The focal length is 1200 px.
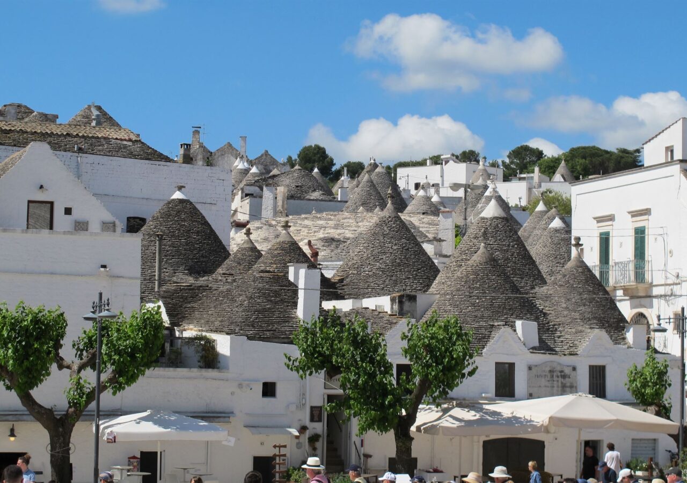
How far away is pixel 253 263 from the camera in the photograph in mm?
35812

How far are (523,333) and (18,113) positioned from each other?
3331 centimetres

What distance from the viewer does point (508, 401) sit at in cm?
2955

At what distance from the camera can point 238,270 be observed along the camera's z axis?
35.2 m

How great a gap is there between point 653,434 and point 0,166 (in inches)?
744

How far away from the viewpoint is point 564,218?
6644 centimetres

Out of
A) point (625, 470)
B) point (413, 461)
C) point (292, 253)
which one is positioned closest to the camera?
point (625, 470)

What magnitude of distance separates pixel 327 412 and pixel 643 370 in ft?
29.7

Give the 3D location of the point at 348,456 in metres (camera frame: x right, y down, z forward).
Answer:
(0.11, 5.18, 28.97)

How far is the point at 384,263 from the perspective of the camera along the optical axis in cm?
3734

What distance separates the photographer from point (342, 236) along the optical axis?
51219 mm

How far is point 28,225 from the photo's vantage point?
3111cm

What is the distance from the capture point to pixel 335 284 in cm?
3700

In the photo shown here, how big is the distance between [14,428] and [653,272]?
2049 cm

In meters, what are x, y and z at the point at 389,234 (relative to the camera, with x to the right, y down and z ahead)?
(1.46, -0.23, 38.38)

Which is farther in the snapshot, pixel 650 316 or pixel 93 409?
pixel 650 316

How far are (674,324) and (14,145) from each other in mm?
22108

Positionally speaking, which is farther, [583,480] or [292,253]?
[292,253]

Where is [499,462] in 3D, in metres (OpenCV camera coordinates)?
(3.78, 5.35, 29.12)

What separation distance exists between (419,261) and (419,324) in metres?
8.95

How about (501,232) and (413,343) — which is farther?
(501,232)

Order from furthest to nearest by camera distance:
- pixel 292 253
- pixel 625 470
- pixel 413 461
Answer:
1. pixel 292 253
2. pixel 413 461
3. pixel 625 470

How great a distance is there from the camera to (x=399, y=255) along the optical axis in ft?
124
